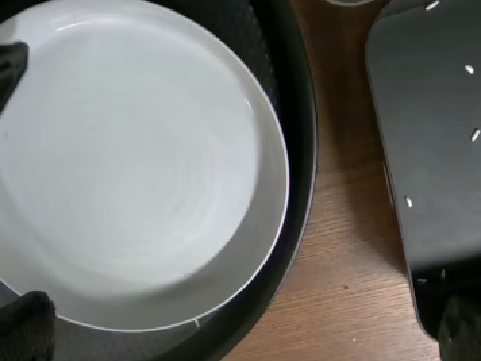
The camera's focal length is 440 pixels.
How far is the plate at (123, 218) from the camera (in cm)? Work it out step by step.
Real size ≈ 18.7 cm
Edge pixels: (112, 328), (146, 3)
Size in the image = √((146 - 112)² + (328 - 3)²) = 327 px
Distance = focal length × real size / size in the image = 440 × 18.7 / 327 = 25.2 cm
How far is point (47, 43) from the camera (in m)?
0.23
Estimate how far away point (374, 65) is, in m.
0.23
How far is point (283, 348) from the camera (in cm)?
28.8
